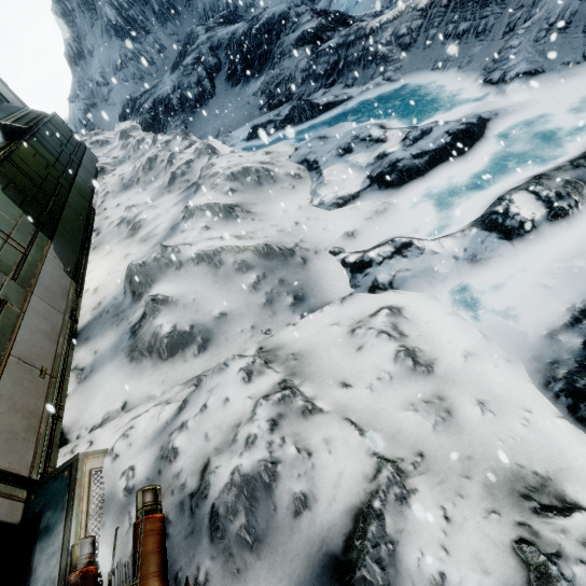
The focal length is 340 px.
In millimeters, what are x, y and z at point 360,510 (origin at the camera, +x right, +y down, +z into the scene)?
(541, 1738, 2744)

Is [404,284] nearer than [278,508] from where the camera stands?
No

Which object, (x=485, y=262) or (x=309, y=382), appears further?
(x=485, y=262)

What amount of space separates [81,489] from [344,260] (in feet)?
16.0

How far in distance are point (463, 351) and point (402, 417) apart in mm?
1298

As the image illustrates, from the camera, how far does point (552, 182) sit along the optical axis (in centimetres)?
512

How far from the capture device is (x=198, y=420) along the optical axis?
3953 mm

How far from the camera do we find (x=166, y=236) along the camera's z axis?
8370 millimetres

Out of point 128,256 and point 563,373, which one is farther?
point 128,256

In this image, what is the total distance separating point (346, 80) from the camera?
40.4 feet

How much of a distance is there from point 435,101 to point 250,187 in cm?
548

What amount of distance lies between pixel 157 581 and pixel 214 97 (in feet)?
62.2

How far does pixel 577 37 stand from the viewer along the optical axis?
23.6 ft

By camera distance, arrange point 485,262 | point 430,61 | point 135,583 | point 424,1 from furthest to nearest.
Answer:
point 424,1 → point 430,61 → point 485,262 → point 135,583

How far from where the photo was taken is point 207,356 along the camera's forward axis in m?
5.48

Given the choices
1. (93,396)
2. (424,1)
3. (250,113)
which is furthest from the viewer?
(250,113)

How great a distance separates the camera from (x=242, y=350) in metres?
5.37

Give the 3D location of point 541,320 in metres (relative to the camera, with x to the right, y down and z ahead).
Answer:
(3.01, 0.33, 4.12)

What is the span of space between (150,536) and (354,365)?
8.84ft

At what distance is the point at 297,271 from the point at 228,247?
1.45m

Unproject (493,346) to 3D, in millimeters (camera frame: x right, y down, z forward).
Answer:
(2469, 655, 4181)

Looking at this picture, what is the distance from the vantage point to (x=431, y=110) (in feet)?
29.7

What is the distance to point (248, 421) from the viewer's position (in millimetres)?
3501
